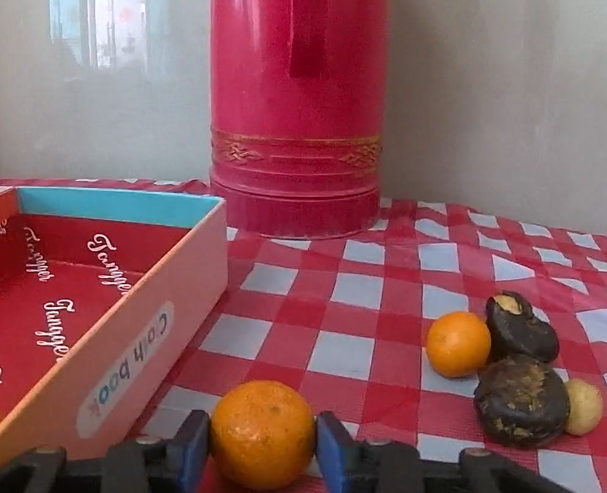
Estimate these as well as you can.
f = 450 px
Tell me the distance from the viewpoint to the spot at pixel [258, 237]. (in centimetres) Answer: About 34.0 cm.
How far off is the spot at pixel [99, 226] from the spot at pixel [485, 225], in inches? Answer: 12.6 in
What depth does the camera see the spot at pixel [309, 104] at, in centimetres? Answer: About 30.8 cm from the camera.
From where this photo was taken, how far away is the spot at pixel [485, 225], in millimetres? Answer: The depth is 396 mm.
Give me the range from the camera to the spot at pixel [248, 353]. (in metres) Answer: The spot at pixel [248, 353] sits about 0.217 m away.
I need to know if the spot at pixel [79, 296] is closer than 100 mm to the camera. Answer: no
